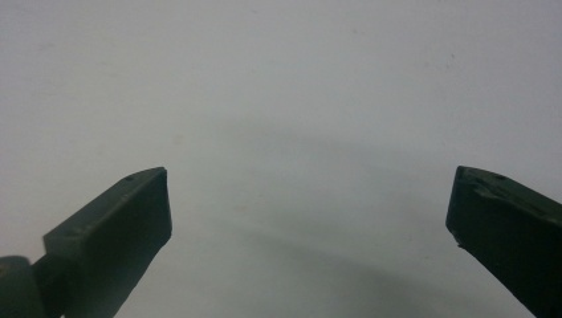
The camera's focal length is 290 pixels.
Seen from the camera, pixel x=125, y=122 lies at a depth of 0.19 m.
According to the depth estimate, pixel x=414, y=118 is 0.17 m from the camera.
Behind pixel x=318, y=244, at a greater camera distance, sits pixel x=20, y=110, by 0.07 m.
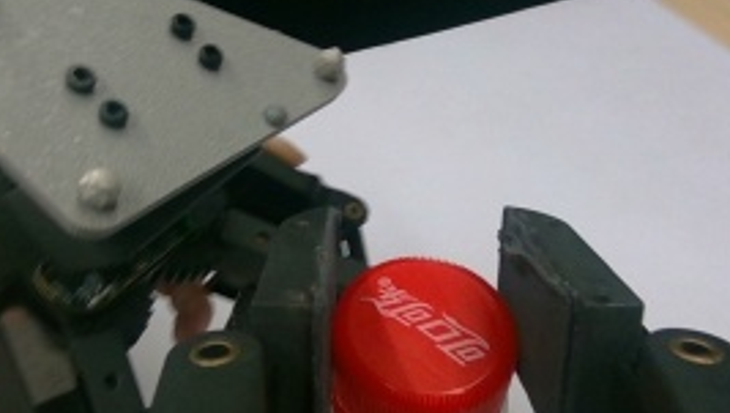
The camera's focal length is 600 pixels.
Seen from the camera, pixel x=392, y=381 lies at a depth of 0.08 m.
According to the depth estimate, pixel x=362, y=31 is 0.66 m from the camera.
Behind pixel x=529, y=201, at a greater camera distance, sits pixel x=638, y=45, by 0.11 m.
